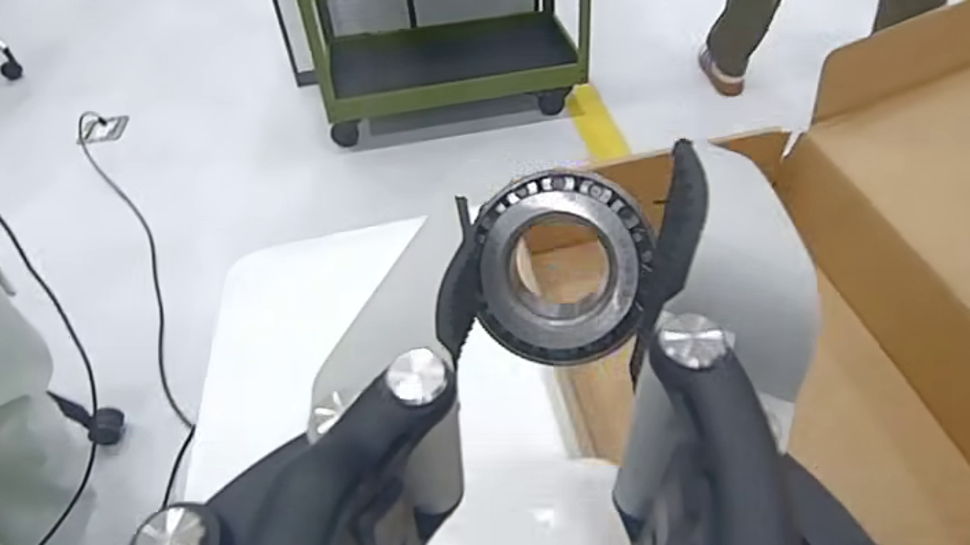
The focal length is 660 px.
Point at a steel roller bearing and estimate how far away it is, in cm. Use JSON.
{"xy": [557, 334], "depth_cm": 11.8}
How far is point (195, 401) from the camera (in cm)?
110.8
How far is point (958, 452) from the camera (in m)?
0.344
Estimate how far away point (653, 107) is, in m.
1.664
